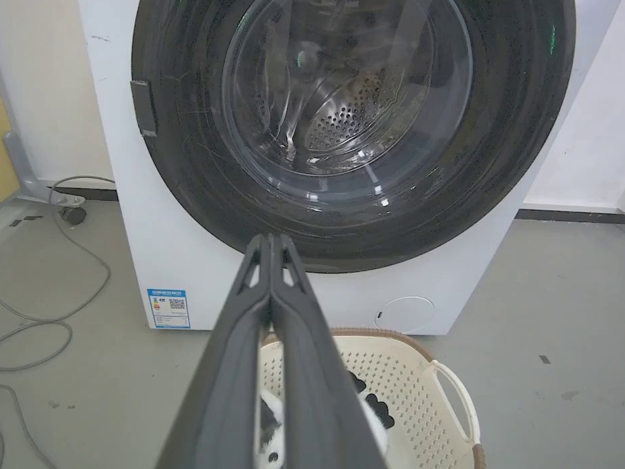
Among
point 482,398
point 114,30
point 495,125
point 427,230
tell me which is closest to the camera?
point 114,30

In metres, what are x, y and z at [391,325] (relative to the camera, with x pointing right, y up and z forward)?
(0.156, -0.182, 0.677)

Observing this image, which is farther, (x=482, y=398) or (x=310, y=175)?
(x=482, y=398)

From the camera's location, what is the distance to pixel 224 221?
449mm

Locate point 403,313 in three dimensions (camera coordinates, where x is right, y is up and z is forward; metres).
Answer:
(0.173, -0.152, 0.656)

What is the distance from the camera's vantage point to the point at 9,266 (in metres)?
0.738

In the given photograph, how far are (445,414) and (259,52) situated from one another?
1.768ft

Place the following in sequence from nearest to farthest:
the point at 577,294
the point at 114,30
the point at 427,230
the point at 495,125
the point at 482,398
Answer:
the point at 114,30, the point at 495,125, the point at 427,230, the point at 482,398, the point at 577,294

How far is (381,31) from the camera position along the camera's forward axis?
39.8 cm

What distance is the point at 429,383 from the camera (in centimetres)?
51.0

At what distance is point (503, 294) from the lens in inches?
34.65

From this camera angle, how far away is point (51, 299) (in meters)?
0.678

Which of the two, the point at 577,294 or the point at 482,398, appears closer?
the point at 482,398

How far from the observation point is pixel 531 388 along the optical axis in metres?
0.671

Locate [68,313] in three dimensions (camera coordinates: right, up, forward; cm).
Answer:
(-52.5, -17.3, 65.6)

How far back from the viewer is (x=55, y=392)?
0.527 m

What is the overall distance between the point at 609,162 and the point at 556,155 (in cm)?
20.7

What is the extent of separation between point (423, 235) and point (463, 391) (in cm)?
21.3

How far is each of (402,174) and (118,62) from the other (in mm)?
399

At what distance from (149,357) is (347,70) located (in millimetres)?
603

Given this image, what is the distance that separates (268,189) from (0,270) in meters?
0.765

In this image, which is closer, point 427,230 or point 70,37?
point 427,230

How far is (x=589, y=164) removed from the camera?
1.109 metres
